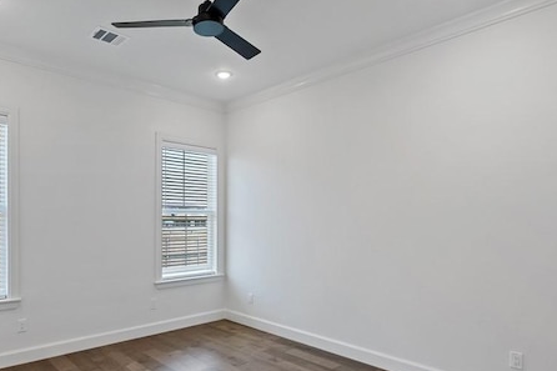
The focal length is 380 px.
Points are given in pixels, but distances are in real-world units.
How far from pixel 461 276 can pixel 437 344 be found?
0.60 meters

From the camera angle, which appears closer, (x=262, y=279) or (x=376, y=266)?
(x=376, y=266)

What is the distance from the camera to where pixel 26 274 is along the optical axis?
3.26m

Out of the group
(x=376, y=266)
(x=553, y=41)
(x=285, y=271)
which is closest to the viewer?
(x=553, y=41)

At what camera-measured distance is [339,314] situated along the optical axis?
12.6 ft

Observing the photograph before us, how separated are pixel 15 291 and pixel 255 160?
2959 mm

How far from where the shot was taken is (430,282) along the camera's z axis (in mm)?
3307

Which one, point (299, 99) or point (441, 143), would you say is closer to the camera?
point (441, 143)

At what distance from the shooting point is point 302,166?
4.30 m

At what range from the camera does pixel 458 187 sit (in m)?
3.22

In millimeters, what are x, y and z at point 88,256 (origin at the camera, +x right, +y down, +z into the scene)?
(-1982, 738, 3700)

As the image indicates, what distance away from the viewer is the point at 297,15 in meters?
3.06

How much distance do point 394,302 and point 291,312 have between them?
1.23 metres

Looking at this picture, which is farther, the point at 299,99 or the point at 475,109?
the point at 299,99

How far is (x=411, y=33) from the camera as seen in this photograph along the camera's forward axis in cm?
345

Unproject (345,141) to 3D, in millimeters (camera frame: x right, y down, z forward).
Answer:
(641, -424, 3955)

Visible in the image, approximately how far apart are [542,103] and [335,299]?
2.32 meters

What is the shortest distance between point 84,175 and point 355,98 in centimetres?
283

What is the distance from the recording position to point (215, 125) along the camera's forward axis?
5.11 meters

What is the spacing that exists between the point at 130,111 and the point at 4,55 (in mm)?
1284

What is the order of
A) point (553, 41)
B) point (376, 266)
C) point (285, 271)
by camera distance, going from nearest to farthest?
1. point (553, 41)
2. point (376, 266)
3. point (285, 271)

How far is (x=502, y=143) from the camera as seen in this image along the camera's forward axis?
3.05 meters

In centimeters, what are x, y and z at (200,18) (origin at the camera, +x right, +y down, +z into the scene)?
(-50, -104, 242)
